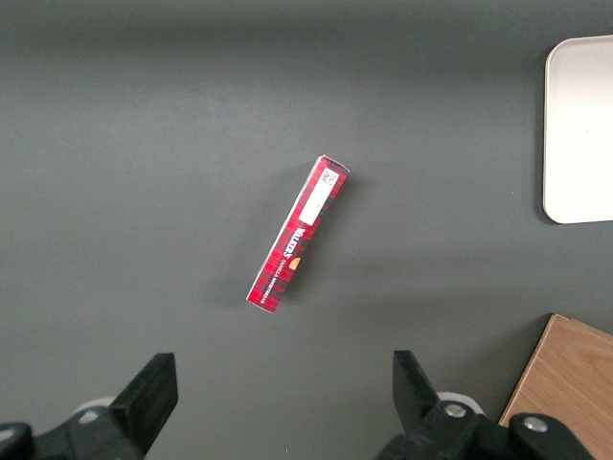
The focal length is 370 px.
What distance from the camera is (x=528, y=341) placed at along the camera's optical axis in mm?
586

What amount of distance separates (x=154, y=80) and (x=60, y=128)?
0.153m

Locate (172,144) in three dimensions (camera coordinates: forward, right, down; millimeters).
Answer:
(536, -197, -131)

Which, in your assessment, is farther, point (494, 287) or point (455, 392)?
point (455, 392)

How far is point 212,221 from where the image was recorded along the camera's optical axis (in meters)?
0.554

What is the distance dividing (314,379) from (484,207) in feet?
1.225

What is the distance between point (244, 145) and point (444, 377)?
1.595ft

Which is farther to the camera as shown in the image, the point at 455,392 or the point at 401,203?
the point at 455,392

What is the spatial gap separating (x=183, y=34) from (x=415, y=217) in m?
0.421

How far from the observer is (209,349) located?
0.584 meters

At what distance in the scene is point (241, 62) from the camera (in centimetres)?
52.1

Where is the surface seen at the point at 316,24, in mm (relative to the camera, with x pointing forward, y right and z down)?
(514, 10, -293)

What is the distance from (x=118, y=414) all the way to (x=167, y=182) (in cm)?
48.5

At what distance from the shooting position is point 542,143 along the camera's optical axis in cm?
54.2

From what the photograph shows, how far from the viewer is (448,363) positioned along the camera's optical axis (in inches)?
23.35

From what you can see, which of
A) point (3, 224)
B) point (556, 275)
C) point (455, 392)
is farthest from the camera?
point (455, 392)

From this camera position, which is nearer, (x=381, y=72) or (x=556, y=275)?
(x=381, y=72)

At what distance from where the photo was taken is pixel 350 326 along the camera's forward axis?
582 mm

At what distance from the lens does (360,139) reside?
53.7 cm

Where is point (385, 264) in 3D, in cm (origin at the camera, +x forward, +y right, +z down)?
(56.6, 11.6, 4.4)

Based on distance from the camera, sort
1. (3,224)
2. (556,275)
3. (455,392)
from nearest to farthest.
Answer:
1. (3,224)
2. (556,275)
3. (455,392)

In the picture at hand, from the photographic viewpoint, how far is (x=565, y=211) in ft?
1.820

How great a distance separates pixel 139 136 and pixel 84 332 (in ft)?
1.033
